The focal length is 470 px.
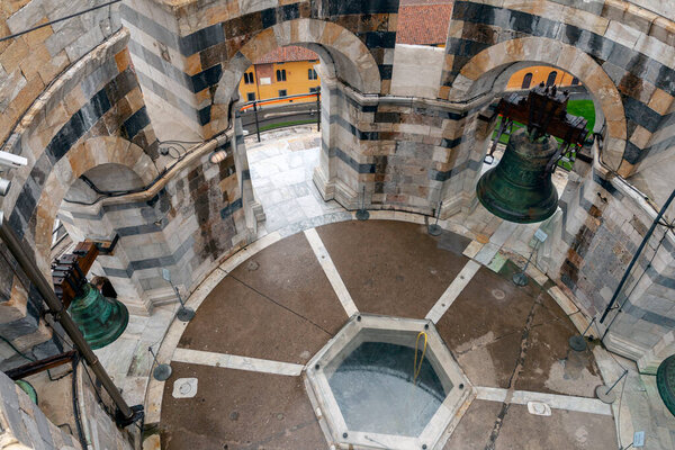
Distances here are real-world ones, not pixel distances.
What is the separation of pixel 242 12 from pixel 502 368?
461 inches

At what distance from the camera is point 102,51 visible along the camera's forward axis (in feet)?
29.2

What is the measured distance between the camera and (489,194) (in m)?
10.8

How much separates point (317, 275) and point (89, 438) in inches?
370

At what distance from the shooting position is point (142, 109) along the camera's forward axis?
10.6 m

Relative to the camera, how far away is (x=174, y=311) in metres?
14.7

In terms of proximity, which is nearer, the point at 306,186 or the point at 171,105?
the point at 171,105

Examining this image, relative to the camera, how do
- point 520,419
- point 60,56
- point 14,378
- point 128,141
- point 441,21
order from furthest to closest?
point 441,21 → point 520,419 → point 128,141 → point 60,56 → point 14,378

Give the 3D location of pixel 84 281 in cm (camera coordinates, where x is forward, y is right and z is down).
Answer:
(771, -414, 93)

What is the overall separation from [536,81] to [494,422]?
3174 centimetres

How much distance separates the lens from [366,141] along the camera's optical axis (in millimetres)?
15633

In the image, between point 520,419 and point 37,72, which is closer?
point 37,72

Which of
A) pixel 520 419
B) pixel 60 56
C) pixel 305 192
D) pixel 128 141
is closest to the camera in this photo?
pixel 60 56

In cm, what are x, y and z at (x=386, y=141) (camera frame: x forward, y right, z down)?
(1569, 163, -280)

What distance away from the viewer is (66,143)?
8.80 metres

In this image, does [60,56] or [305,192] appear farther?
[305,192]

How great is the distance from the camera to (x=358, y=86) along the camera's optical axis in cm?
1441

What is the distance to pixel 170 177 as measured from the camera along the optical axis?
1188cm

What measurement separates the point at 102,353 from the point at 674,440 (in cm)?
1554

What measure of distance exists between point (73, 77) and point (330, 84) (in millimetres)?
8290

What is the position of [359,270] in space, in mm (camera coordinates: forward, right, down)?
(16000, 747, 1550)

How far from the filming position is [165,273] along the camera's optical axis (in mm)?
13359

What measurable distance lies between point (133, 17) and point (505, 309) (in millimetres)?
13348
